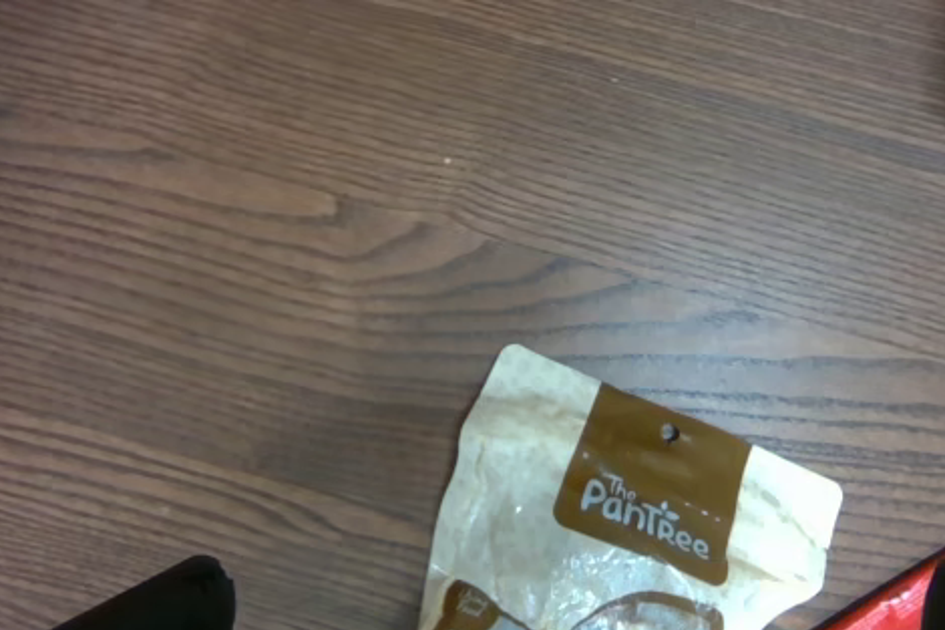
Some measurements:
Determine the left-right offset of the brown pouch from the fingertips. I need it in centimetres. Round it. Spell it out. -> two centimetres to the right
Along the gripper's pointing direction, would the brown pouch lie beyond a 5.5 centimetres advance? -> yes
